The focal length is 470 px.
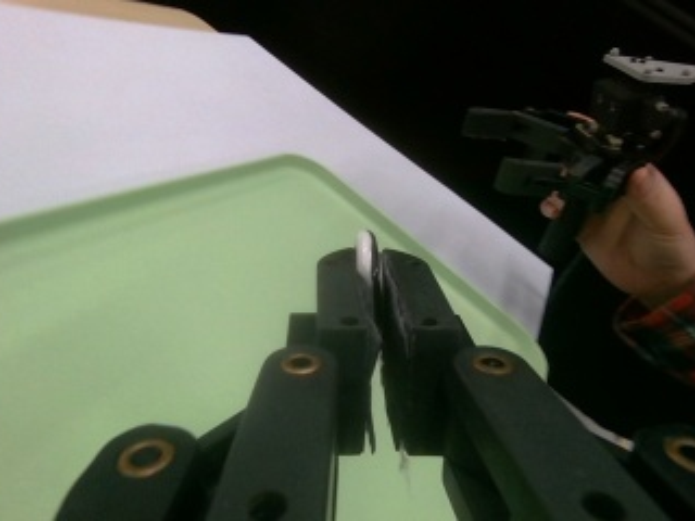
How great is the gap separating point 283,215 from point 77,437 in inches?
8.30

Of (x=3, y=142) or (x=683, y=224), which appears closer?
(x=3, y=142)

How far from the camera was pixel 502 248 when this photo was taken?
21.32 inches

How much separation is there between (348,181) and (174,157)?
177 mm

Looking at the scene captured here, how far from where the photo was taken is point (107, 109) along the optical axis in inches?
12.87

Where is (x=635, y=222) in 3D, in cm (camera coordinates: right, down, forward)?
(23.0, -3.1, 38.8)

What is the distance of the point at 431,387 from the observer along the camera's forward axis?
0.261 feet

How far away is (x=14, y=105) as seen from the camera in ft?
0.91

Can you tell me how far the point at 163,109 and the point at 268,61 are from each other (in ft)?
0.87

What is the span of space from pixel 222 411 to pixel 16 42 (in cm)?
31.5

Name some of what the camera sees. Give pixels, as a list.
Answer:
- thin white handle (363, 255)

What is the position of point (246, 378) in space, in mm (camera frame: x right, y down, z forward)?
(-48, 56, 221)

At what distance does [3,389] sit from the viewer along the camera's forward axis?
0.16 meters

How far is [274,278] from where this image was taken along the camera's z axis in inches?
11.29

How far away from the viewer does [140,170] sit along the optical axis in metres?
0.29

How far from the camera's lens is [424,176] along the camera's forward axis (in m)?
0.58

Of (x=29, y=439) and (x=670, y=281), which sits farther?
(x=670, y=281)

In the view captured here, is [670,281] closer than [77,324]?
No
